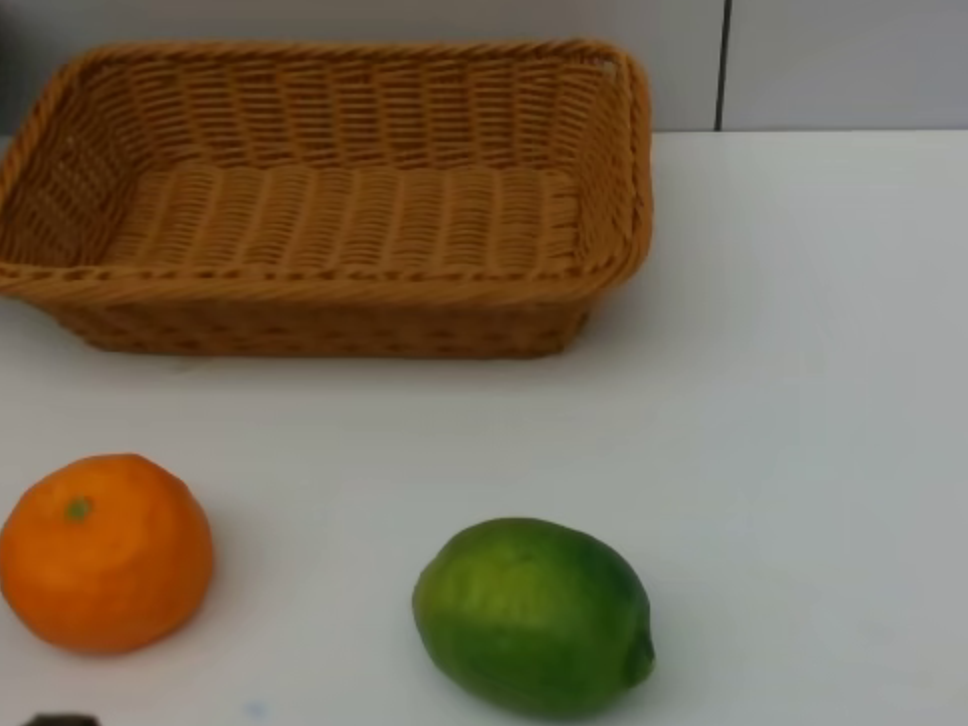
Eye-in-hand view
Question: Lit by the same flash from equal distance, which of the tan basket near [241, 197] or the orange near [103, 559] would block less of the light?
Answer: The orange.

Question: Would a gripper entering from the right border of the photo reach the orange near [103, 559] sooner than one entering from the left border?
Answer: No.

Question: Which edge of the image, right or left, should be trimmed inward to remove the orange near [103, 559] while keeping the green fruit near [529, 609]?
Answer: Left.

Question: Would a photo of the tan basket near [241, 197] taken from the same distance as one of the orange near [103, 559] show it smaller?
Answer: No.

